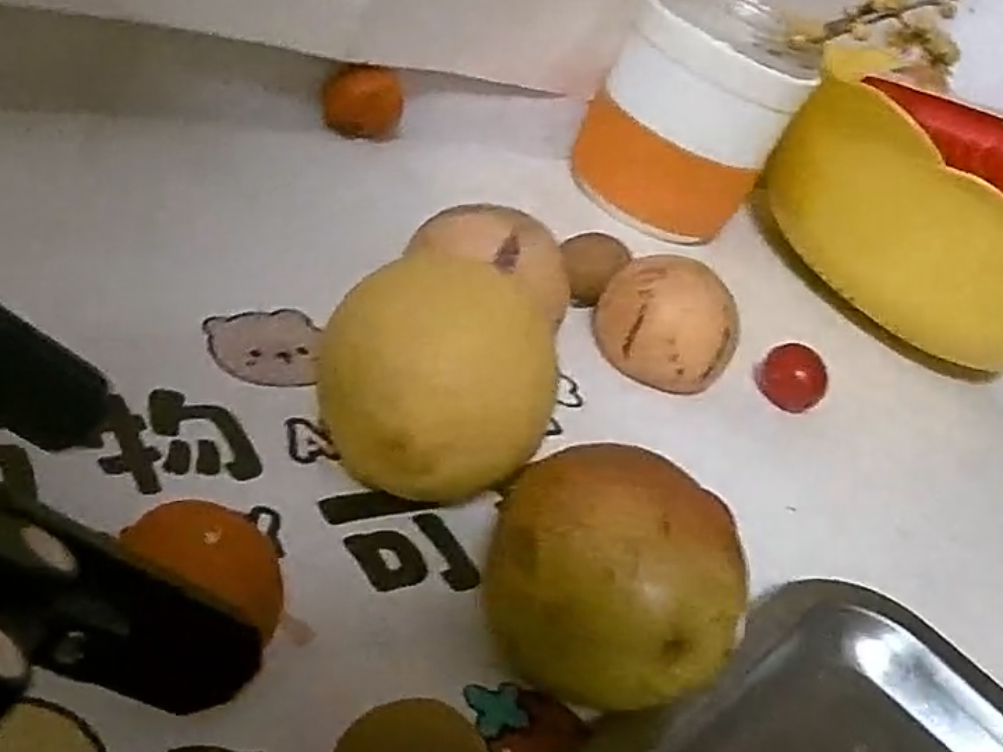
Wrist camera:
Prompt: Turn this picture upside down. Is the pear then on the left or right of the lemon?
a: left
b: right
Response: a

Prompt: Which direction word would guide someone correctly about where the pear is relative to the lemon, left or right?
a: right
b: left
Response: a

